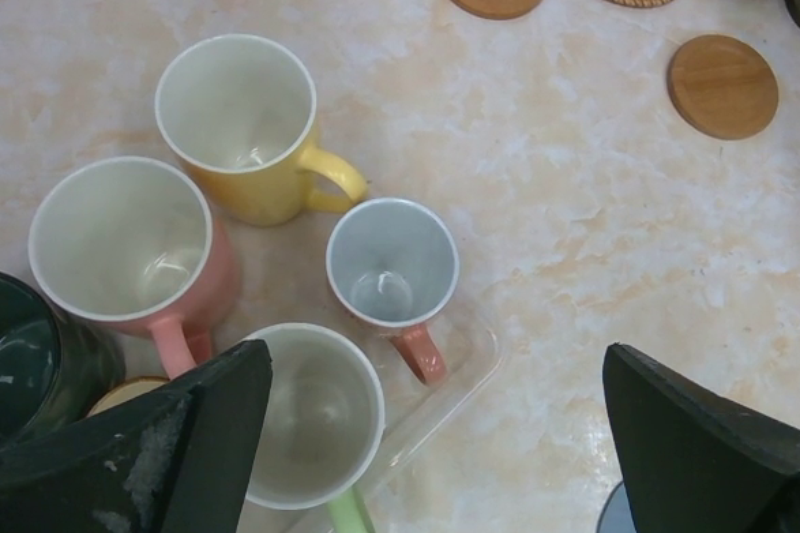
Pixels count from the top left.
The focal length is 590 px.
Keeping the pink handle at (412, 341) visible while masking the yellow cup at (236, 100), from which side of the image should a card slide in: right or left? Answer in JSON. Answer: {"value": "left"}
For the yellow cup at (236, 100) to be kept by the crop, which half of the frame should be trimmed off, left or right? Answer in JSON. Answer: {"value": "right"}
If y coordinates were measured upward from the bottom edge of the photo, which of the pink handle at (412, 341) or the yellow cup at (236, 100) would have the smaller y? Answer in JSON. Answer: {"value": "the pink handle"}
